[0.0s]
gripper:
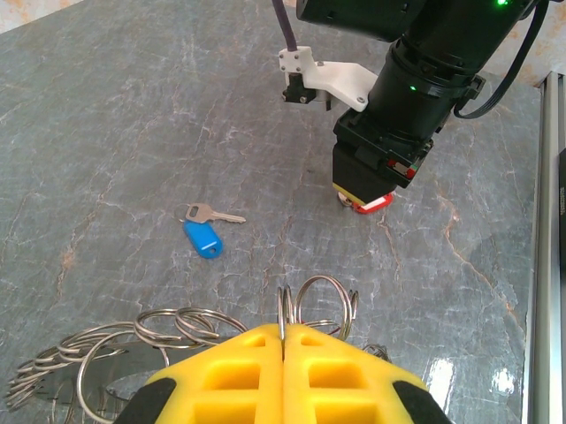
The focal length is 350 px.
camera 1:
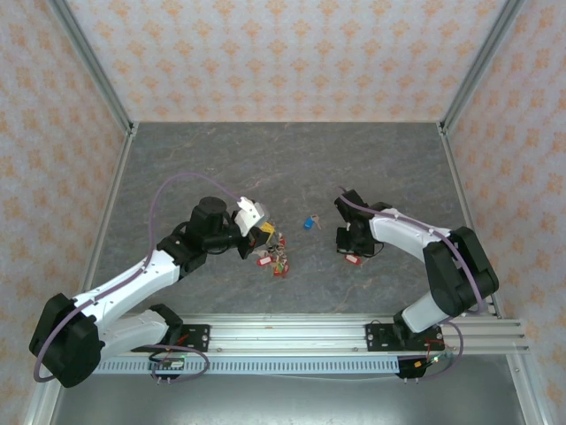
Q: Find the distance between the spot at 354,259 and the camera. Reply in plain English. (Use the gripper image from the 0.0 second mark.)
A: Its depth is about 12.2 inches.
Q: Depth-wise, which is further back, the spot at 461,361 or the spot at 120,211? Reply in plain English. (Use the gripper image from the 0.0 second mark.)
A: I'd go with the spot at 120,211.
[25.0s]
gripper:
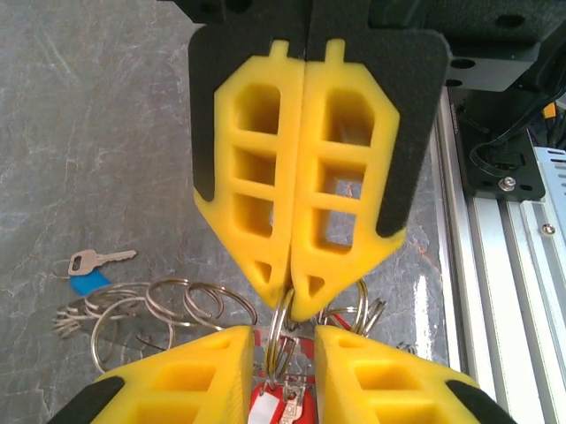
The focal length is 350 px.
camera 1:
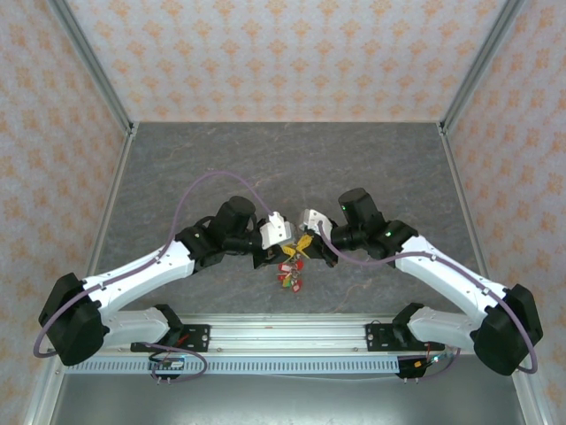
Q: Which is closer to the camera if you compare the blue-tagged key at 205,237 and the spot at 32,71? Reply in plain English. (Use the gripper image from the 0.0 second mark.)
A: The blue-tagged key at 205,237 is nearer the lens.
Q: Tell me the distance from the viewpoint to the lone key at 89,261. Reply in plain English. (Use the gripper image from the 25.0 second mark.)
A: Roughly 11.3 inches from the viewpoint.
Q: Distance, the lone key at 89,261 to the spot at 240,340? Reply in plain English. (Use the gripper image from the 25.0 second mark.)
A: It's about 10.1 inches.
